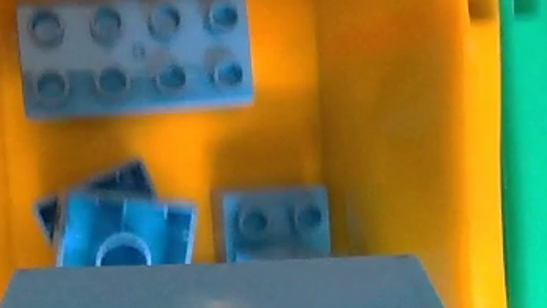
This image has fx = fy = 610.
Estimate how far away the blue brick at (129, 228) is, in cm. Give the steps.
Real size ≈ 3.2 cm
Edges: (60, 228), (194, 228)
Apparent size = 194 - 60 = 134 px
Distance from the camera = focal length · real size / apparent size = 610 · 3.2 / 134 = 14.6 cm
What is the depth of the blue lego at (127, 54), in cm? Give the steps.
Real size ≈ 6.1 cm
Edges: (21, 61), (249, 48)
Apparent size = √((249 - 21)² + (61 - 48)²) = 228 px
Distance from the camera = focal length · real size / apparent size = 610 · 6.1 / 228 = 16.3 cm
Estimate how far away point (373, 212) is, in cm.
16.3
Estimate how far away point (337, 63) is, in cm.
17.9
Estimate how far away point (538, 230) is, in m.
0.13
